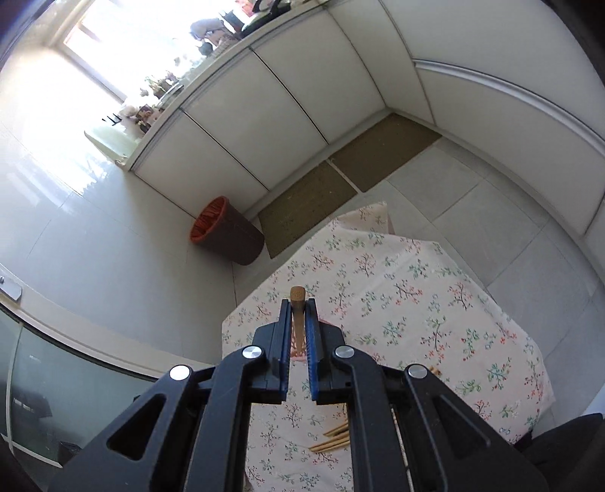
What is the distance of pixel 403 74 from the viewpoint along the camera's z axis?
67.0cm

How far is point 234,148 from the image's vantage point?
1.01m

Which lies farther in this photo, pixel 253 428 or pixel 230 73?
pixel 230 73

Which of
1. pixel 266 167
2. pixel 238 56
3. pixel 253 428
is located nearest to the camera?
pixel 253 428

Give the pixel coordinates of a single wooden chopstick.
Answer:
(297, 295)

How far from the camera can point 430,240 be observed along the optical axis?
68.3 centimetres

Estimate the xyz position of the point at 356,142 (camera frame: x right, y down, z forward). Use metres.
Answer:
(0.315, -0.586, 1.151)

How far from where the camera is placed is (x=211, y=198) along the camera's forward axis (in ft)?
3.80

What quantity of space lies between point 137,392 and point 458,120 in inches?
49.28

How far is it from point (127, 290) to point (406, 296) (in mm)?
788

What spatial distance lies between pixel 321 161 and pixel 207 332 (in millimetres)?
1023

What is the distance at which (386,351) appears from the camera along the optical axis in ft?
1.22

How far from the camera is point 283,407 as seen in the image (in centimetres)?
42.2

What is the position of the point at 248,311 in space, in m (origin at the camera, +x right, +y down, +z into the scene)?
(-0.139, 0.170, 0.621)

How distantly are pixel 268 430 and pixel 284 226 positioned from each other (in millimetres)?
914

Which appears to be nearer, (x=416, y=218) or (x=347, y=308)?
(x=347, y=308)

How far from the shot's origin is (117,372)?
0.34 meters

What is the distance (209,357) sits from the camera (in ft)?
2.42
